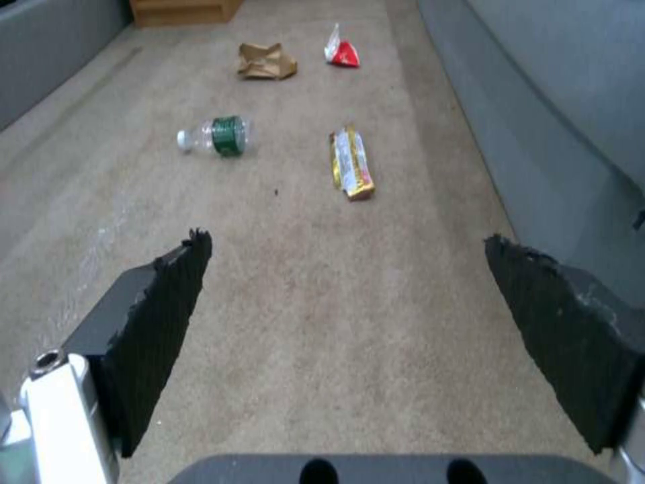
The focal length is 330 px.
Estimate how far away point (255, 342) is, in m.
0.46
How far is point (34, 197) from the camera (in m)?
0.70
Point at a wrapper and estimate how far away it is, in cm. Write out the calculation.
Pixel: (351, 165)
Edge pixels: (332, 168), (367, 159)
Size in the image = sqrt((367 - 332)^2 + (168 - 159)^2) = 36 px
Real size: about 7.4 cm
Depth = focal length * real size / size in the image = 330 * 7.4 / 36 = 67.8 cm
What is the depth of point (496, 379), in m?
0.41
